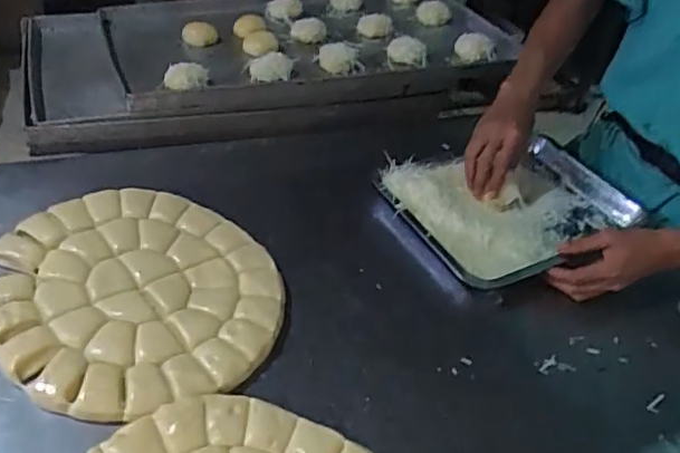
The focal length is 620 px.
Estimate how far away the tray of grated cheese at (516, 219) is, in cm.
89.1
